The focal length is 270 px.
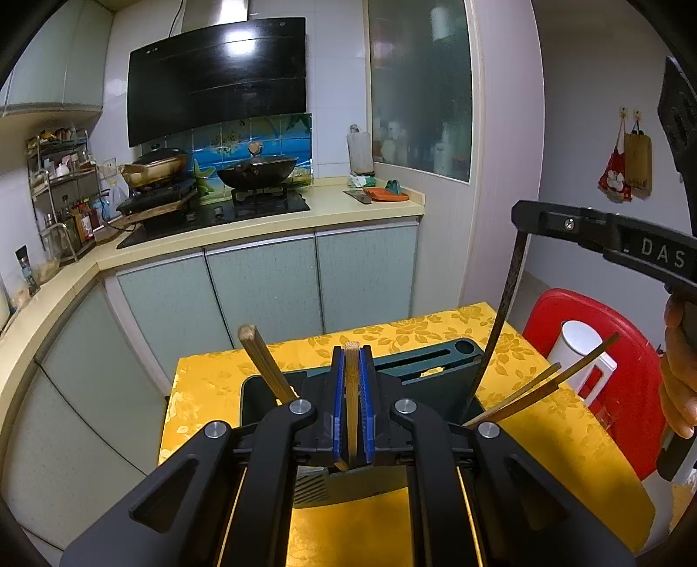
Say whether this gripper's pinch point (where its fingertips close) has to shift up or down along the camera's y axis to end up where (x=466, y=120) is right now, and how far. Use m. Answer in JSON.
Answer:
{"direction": "up", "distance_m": 0.501}

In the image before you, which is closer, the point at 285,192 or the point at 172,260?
the point at 172,260

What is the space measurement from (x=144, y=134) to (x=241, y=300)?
90.0cm

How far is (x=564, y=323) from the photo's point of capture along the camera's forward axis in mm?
514

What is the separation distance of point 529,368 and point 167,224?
116.6 cm

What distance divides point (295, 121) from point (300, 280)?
0.807 meters

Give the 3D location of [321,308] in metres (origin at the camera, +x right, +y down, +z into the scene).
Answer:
(-0.097, 0.069, 0.997)

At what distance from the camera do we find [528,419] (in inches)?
11.79

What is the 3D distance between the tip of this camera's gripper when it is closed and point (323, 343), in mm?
347

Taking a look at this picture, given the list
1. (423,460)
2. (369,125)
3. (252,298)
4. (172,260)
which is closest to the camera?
(423,460)

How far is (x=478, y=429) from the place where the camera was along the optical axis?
65 millimetres

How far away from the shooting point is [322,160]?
1.241m

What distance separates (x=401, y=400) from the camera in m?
0.081

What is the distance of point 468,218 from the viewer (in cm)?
69.0

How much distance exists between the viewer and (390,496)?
24.0 cm

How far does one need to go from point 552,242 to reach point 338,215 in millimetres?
1770

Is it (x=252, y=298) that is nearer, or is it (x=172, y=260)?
(x=172, y=260)

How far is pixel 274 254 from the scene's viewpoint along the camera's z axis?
2.733 feet

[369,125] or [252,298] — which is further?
[369,125]

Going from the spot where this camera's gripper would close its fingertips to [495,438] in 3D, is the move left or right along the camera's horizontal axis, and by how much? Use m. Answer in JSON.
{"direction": "right", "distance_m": 0.043}

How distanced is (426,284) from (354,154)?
0.717m

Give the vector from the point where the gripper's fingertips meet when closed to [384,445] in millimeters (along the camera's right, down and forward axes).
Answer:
(11, 9, -64)

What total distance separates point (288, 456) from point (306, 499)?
0.223 meters

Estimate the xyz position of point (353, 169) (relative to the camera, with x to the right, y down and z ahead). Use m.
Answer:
(0.028, -0.596, 1.238)

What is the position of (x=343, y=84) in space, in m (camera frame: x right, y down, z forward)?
(-0.022, -1.025, 1.059)

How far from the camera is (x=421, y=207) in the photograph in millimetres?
896

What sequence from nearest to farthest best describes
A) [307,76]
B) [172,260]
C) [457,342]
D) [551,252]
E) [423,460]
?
1. [423,460]
2. [457,342]
3. [172,260]
4. [307,76]
5. [551,252]
